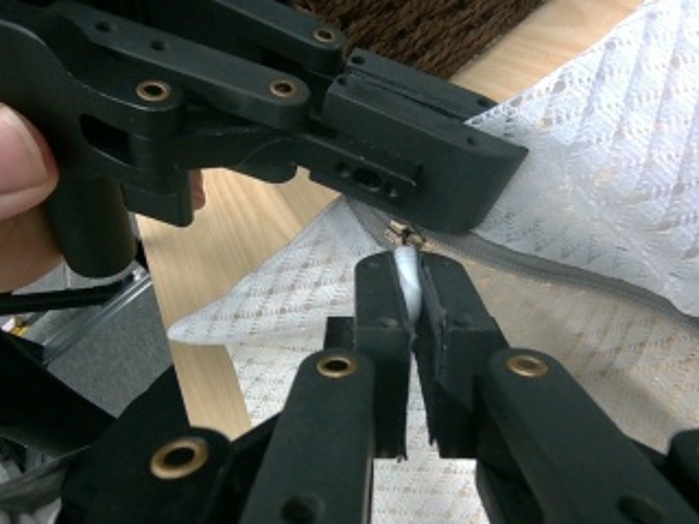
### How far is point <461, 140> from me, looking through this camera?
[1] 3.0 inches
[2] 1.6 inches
1

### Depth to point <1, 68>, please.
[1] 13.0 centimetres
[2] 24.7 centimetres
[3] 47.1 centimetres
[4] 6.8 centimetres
4

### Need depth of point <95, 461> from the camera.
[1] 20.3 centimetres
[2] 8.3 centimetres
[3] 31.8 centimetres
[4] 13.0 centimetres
3

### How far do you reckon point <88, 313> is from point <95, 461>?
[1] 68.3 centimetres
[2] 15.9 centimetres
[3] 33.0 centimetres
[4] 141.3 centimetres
4

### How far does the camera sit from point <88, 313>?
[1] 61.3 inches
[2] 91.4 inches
1

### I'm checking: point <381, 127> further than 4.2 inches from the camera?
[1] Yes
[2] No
2

